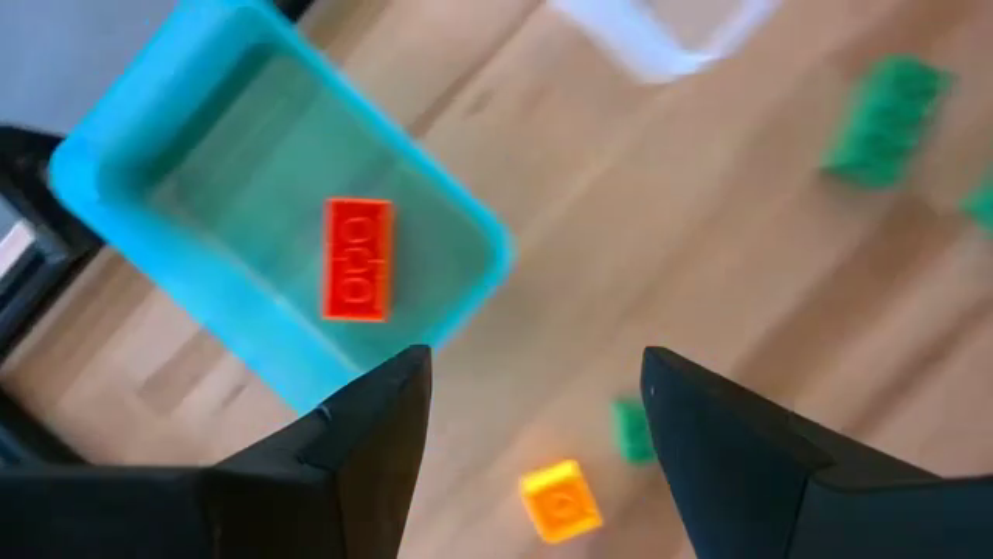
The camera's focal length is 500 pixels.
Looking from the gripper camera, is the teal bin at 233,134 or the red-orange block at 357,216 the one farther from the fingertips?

the teal bin

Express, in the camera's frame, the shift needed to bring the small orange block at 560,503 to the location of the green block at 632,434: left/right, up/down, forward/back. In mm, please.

right 42mm, up 37mm, forward 8mm

